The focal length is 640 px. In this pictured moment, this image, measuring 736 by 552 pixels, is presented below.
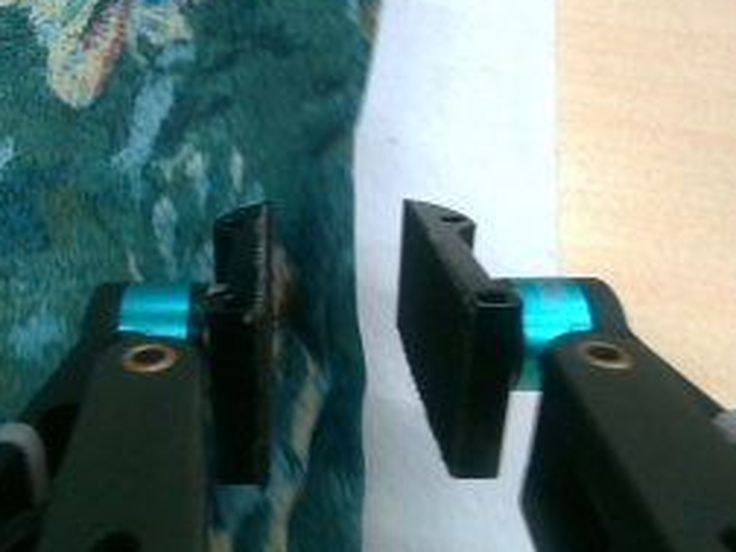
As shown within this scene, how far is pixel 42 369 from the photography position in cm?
9.3

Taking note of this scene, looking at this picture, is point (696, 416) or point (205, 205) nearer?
point (696, 416)

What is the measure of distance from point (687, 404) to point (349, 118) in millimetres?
95

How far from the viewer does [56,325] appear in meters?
0.097

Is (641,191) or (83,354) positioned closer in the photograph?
(83,354)

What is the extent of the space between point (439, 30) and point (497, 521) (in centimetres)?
12.2

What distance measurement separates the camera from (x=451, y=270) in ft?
0.284

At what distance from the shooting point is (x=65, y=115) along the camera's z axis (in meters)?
0.121

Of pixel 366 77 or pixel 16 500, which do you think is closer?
pixel 16 500

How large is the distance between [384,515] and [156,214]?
0.226 feet

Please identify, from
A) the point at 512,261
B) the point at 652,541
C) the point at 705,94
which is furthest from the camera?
the point at 705,94

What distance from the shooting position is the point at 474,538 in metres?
0.120

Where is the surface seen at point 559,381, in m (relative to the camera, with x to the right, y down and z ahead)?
(0.021, 0.011, 0.074)

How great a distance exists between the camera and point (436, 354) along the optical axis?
0.091m

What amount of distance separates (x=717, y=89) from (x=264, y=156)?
0.533 feet

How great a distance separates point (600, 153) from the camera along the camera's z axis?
0.193m

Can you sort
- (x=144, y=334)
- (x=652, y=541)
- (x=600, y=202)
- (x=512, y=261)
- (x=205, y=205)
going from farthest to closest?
(x=600, y=202) → (x=512, y=261) → (x=205, y=205) → (x=144, y=334) → (x=652, y=541)

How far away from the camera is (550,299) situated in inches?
3.37

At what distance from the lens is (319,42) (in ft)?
0.476

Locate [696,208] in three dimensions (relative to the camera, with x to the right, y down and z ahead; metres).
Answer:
(0.090, -0.019, 0.191)

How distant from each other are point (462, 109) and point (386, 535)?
0.334 feet

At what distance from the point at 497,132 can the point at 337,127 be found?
0.048 meters

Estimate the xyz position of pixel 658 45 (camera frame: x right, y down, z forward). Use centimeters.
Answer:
(9.3, -7.5, 22.0)
